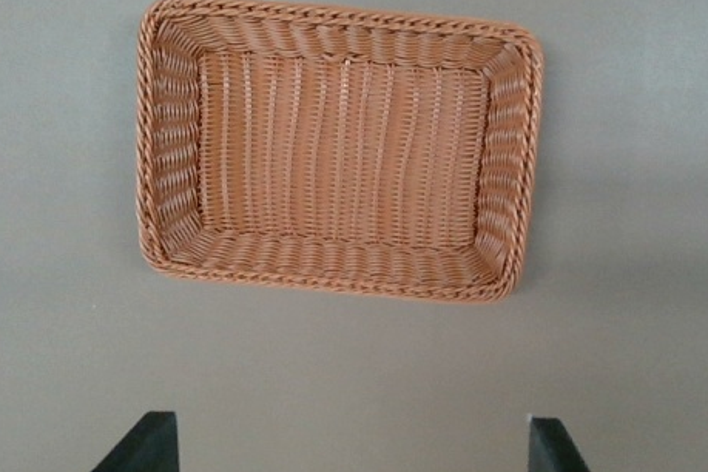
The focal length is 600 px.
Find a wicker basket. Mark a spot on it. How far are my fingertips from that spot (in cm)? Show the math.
Where the fingertips would meet: at (354, 450), depth ~ 16.4 cm
Wicker basket: at (341, 148), depth ~ 57.2 cm
Ahead = object depth - fingertip depth = 57.2 - 16.4 = 40.8 cm
Right of the fingertips ~ -3.8 cm
Down from the fingertips ~ -13.4 cm
Total distance = sqrt(ahead**2 + right**2 + down**2) = sqrt(40.8**2 + (-3.8)**2 + (-13.4)**2) = 43.1 cm
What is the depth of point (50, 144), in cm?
57.2
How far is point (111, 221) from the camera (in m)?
0.584
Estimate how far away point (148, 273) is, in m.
0.593
